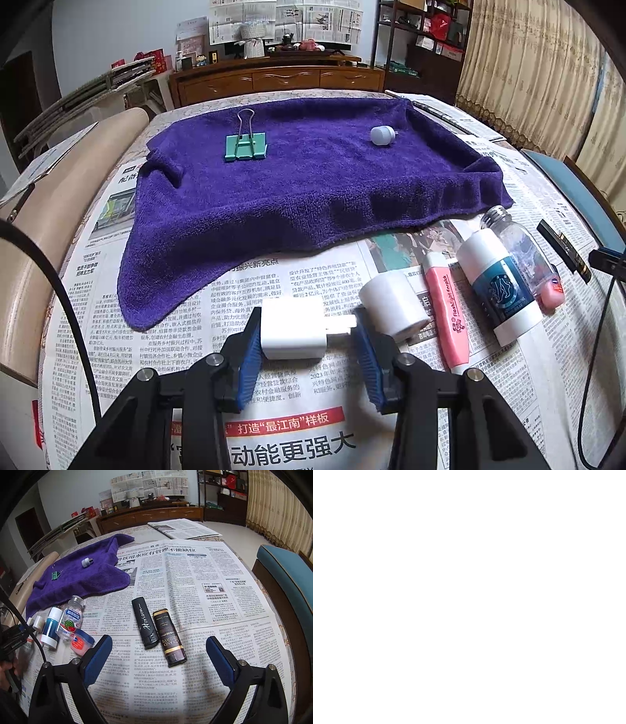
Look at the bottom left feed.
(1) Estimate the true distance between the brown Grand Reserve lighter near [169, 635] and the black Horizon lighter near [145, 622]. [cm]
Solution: 3.7 centimetres.
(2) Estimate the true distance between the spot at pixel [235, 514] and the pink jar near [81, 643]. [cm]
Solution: 281.6 centimetres.
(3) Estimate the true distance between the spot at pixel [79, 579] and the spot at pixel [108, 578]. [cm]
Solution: 6.4 centimetres.
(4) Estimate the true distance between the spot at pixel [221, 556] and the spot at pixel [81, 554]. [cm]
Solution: 44.5 centimetres.
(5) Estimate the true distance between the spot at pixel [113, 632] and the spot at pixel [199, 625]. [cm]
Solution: 12.4 centimetres.
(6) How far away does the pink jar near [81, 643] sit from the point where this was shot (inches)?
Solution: 5.5 inches.
